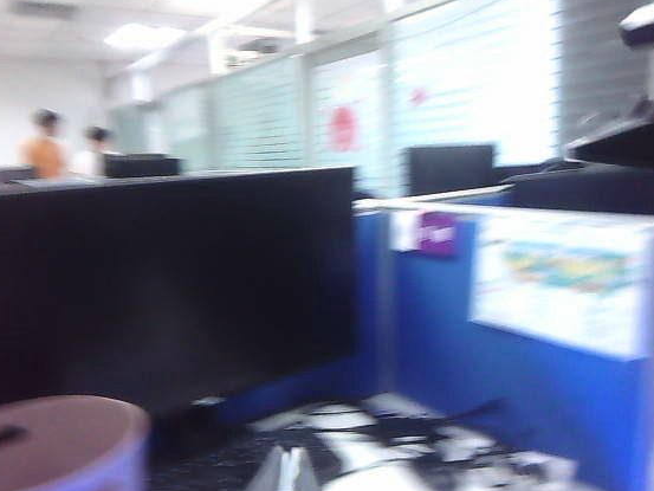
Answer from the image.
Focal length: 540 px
Question: In terms of depth, which comes first from the camera: the black monitor at (153,280) or the point at (394,208)?
Answer: The black monitor at (153,280).

Question: Depth-wise, how much farther is the blue partition at (520,334) than the point at (124,271), in centimetres? Round it. Write numbers in words.
Answer: Twenty-two centimetres.

Question: The point at (89,208) or the point at (581,7), farther from camera?
Answer: The point at (581,7).

Question: Does the camera see the point at (128,311) from a shorter distance than the point at (509,375)? True or false?
Answer: True.

Question: Is the point at (348,44) nearer than 100 centimetres to the camera or not? True or false?
Answer: False.

